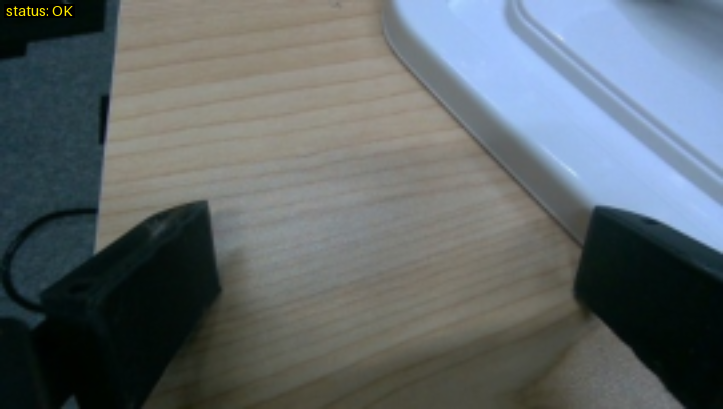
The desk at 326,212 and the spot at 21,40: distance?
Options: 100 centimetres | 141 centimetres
141 centimetres
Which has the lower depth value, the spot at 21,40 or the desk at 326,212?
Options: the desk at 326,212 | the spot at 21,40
the desk at 326,212
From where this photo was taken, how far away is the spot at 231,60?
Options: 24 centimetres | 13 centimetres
13 centimetres
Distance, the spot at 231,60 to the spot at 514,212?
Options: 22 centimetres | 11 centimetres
11 centimetres
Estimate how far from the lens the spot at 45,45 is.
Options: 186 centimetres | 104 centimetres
104 centimetres
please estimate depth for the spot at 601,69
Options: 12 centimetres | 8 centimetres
12 centimetres
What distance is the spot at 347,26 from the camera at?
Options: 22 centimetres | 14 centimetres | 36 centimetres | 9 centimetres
14 centimetres
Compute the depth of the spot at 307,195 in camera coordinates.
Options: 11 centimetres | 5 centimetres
11 centimetres
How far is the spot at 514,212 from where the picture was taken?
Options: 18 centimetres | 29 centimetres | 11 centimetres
11 centimetres
